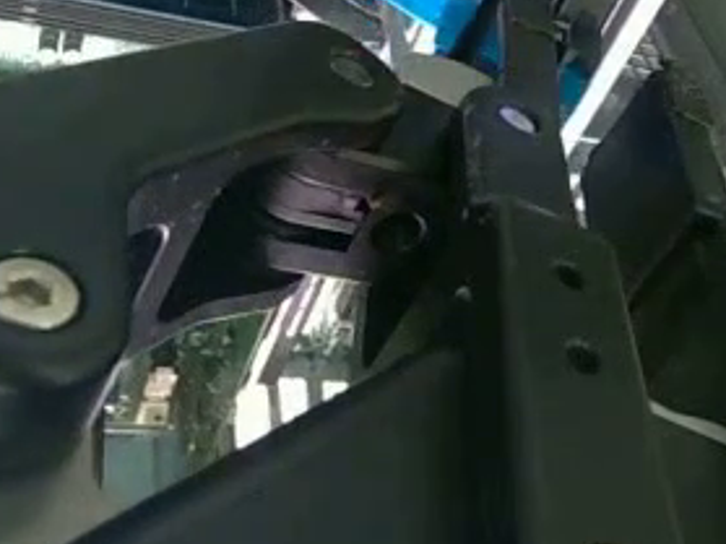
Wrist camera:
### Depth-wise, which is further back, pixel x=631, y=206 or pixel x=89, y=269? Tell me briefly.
When pixel x=631, y=206 and pixel x=89, y=269 are compared by camera distance, the farther is pixel x=631, y=206.

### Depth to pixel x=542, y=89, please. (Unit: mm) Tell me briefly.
Pixel x=542, y=89 appears at a camera distance of 124 millimeters.

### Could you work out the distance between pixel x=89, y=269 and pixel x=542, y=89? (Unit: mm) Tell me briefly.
In the real scene, pixel x=89, y=269 and pixel x=542, y=89 are separated by 67 millimeters, point to point.

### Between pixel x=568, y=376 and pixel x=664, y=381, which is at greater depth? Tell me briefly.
Measured from the camera, the farther of pixel x=568, y=376 and pixel x=664, y=381 is pixel x=664, y=381.

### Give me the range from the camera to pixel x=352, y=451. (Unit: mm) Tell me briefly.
Pixel x=352, y=451 has a depth from the camera of 76 millimeters.

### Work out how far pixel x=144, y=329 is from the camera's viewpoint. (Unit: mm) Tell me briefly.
The estimated depth of pixel x=144, y=329 from the camera is 96 millimeters.

